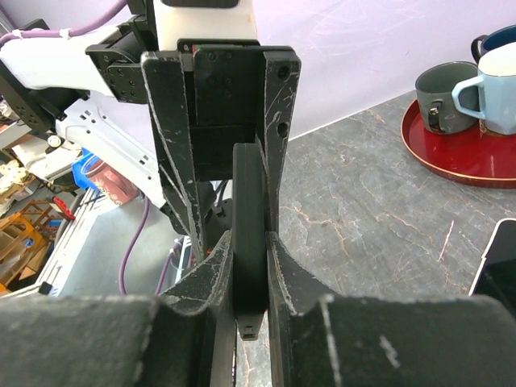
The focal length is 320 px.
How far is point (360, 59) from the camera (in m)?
0.69
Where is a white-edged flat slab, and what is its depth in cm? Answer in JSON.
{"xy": [496, 261], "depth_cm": 35.9}
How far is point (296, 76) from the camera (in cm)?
18.0
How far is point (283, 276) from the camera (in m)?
0.09
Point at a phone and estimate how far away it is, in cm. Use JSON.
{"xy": [249, 210], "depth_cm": 11.9}
